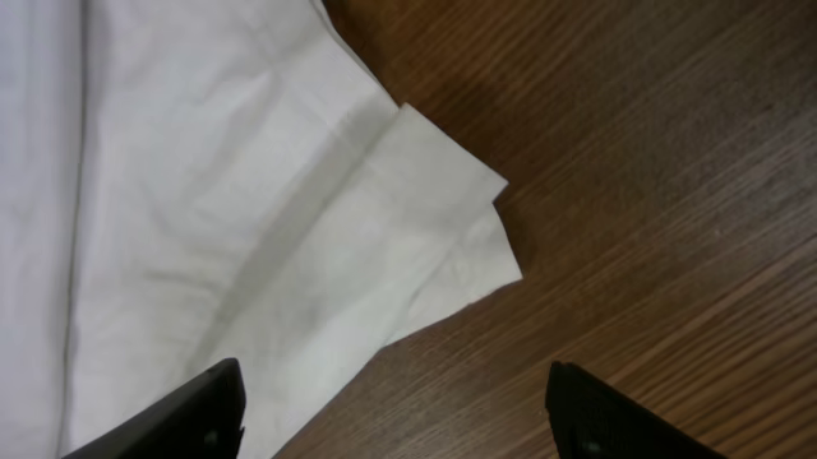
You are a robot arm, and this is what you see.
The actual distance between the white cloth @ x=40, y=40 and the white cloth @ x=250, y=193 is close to 10.7 cm.
